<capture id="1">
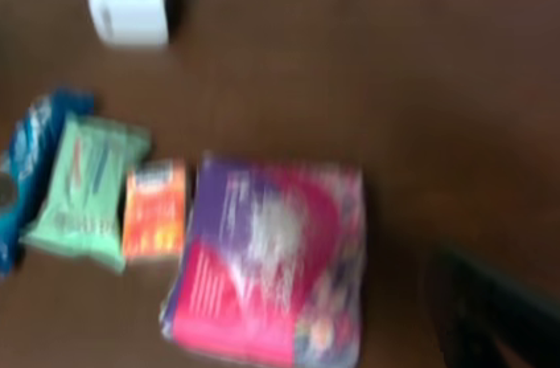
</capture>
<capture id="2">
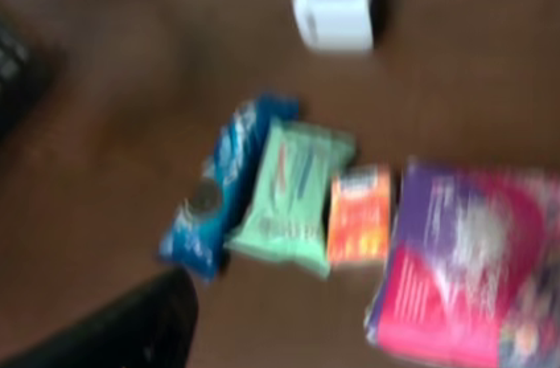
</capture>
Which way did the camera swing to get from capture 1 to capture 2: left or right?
left
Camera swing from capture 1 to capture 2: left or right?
left
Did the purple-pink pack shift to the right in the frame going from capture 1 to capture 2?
yes
